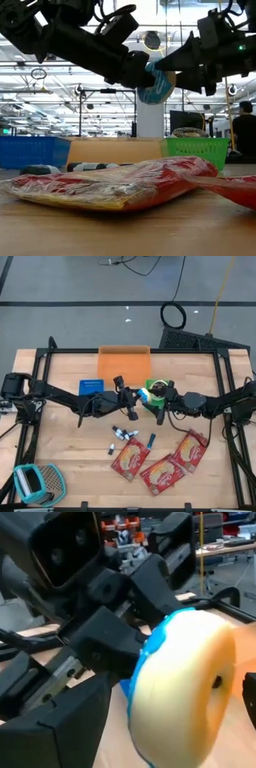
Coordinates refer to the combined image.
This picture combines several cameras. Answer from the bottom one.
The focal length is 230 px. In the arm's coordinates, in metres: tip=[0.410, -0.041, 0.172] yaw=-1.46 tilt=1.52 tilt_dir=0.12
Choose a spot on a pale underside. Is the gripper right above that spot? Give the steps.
Pale underside: pixel (184, 682)
Spot straight below the gripper: (175, 679)
Error right in the image ≈ 0.002 m
Error up in the image ≈ -0.024 m
Image right, in the arm's axes = (cos(yaw), sin(yaw)) = (cos(-1.46), sin(-1.46)) = (0.111, -0.994)
Image up, in the arm's axes = (-sin(yaw), cos(yaw)) = (0.994, 0.111)
Move = error right * image right + error up * image up = 0.002 * (0.111, -0.994) + (-0.024) * (0.994, 0.111) = (-0.024, -0.005) m
New position = tip + move = (0.410, -0.041) + (-0.024, -0.005) = (0.386, -0.046) m
Distance to move = sqrt((-0.024)^2 + (-0.005)^2) = 0.025 m
Lined up (within 0.02 m)? 0.025 >= 0.02, so no
